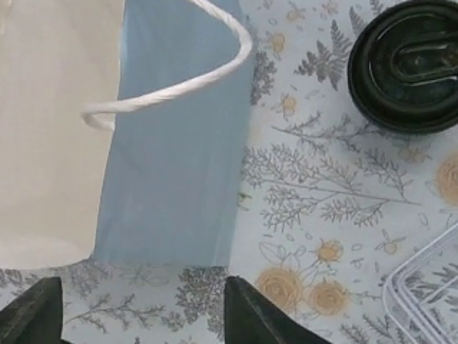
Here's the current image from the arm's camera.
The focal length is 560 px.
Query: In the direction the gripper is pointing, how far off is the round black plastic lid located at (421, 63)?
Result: Close to 22.6 cm.
